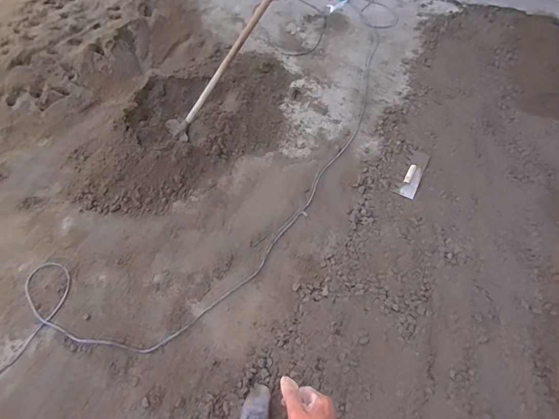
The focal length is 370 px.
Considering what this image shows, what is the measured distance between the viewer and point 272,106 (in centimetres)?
208.6

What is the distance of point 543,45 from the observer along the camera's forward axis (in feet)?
7.27

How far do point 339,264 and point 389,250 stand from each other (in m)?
0.23

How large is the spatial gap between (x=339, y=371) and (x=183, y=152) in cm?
123.0

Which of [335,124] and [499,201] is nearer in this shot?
[499,201]

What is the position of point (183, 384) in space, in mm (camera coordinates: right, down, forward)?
(-357, 648, 1388)

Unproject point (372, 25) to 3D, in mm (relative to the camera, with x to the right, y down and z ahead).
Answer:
(599, -1187, 2421)

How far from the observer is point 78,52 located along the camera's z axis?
2078 mm

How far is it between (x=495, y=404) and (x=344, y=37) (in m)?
2.10

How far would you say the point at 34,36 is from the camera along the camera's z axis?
2121mm

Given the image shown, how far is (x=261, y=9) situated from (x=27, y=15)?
59.36 inches

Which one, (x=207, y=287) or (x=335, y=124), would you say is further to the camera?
(x=335, y=124)

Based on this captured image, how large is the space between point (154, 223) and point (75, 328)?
536 mm

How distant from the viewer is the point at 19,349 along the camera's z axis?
4.762 ft

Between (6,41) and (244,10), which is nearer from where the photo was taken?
(6,41)

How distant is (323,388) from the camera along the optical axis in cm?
133.3

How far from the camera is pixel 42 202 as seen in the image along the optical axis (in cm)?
179.3

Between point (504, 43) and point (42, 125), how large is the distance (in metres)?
2.68

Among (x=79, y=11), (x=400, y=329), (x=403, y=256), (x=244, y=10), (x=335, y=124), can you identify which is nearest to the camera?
(x=400, y=329)

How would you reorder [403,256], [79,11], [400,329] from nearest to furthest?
[400,329]
[403,256]
[79,11]

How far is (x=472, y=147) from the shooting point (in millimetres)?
1894

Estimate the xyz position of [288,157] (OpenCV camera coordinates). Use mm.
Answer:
(46, -267, 1933)

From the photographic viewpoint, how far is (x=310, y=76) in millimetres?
2212
